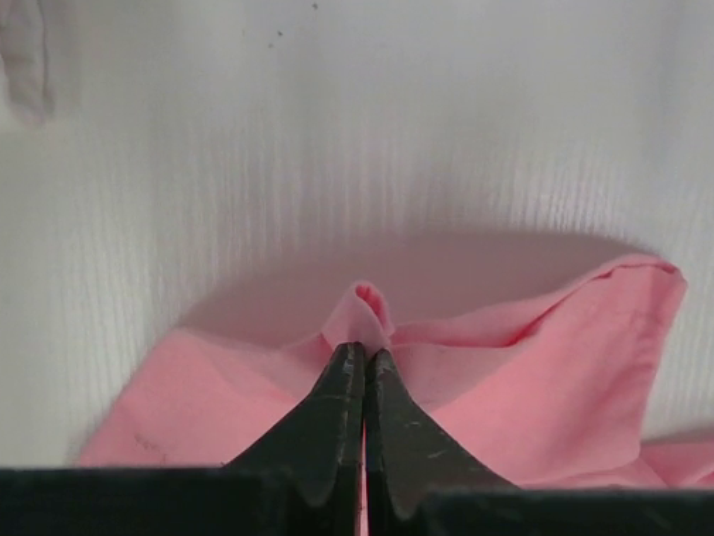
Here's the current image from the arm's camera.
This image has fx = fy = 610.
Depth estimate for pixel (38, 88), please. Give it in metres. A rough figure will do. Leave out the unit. 0.20
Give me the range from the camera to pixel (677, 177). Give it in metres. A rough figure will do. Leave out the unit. 0.21
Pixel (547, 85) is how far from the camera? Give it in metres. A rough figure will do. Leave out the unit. 0.21
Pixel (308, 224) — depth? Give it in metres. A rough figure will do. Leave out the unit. 0.21
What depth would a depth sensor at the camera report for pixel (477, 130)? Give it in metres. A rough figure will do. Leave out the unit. 0.21
